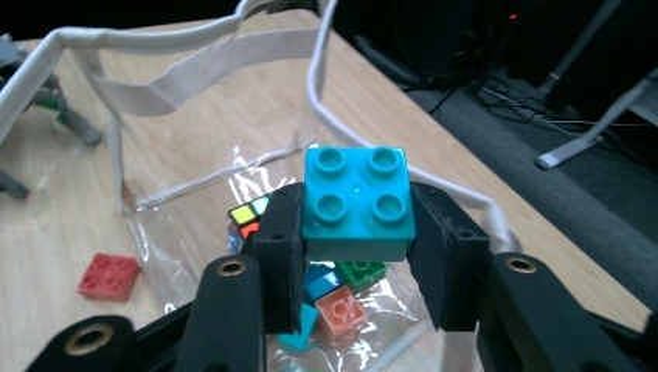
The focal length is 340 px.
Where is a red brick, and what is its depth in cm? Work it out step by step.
Pixel: (107, 276)
Endpoints: (105, 299), (114, 255)
Span in the image = √((114 - 105)² + (299 - 255)²) = 45 px
Physical span ≈ 3.4 cm
Depth = focal length × physical span / span in the image = 340 × 3.4 / 45 = 25.7 cm
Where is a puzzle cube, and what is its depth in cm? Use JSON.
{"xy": [245, 216], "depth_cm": 27.1}
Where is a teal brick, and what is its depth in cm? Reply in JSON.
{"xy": [357, 203], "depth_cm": 9.1}
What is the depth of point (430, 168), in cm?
43.1
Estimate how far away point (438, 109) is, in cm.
161.8
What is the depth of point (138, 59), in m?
0.460
